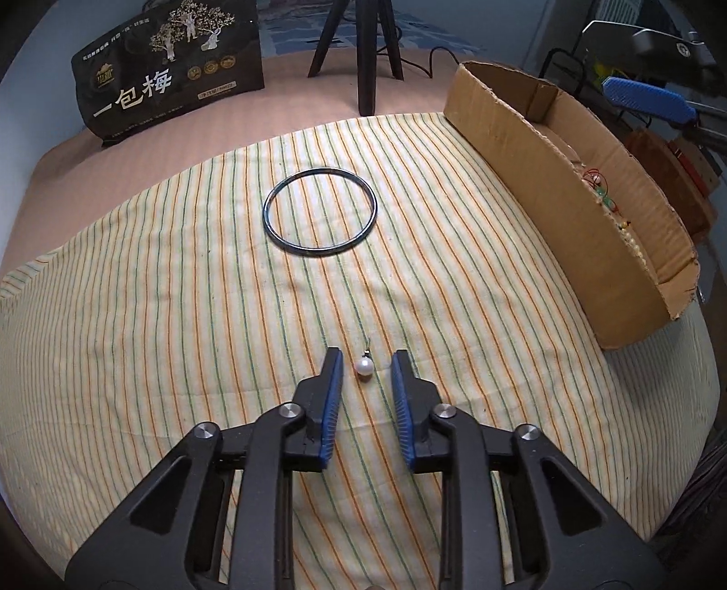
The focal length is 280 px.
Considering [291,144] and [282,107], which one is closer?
[291,144]

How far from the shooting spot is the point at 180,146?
19.5 centimetres

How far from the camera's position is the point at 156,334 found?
0.12 m

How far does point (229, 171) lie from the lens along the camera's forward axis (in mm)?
175

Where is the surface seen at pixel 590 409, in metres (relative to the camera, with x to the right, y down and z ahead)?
(0.140, 0.076, 0.117)

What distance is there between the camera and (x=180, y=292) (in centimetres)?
13.3

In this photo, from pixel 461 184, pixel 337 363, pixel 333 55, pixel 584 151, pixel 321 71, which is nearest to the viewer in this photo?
pixel 337 363

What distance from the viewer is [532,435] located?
6.0cm

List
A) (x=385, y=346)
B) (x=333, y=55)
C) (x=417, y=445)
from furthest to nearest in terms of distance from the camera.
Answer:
1. (x=333, y=55)
2. (x=385, y=346)
3. (x=417, y=445)

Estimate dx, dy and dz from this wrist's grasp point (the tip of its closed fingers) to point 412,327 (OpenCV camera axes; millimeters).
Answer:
(24, -15, 3)

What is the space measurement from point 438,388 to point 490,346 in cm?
3.6

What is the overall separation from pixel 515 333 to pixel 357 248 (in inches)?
3.96

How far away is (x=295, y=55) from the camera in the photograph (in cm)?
30.6

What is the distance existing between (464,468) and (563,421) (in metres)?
0.11

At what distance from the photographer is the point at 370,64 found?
0.20 meters

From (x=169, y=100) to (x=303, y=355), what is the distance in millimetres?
316

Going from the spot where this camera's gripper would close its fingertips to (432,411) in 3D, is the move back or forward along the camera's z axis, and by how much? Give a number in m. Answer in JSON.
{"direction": "back", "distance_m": 0.054}

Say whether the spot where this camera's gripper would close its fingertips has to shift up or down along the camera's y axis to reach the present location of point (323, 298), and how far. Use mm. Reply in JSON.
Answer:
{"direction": "up", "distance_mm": 29}

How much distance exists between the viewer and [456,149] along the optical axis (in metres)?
0.20

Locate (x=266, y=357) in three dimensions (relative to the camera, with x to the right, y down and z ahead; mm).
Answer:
(-46, 33, 123)

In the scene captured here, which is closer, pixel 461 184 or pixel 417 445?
pixel 417 445

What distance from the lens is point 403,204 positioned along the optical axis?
0.17 meters

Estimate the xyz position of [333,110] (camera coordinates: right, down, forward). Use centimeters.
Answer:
(-2.9, -16.6, 22.6)

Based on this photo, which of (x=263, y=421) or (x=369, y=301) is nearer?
(x=263, y=421)

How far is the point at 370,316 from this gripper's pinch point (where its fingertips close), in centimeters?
2.1

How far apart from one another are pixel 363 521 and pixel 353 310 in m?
0.10

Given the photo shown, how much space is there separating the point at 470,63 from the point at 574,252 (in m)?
0.19
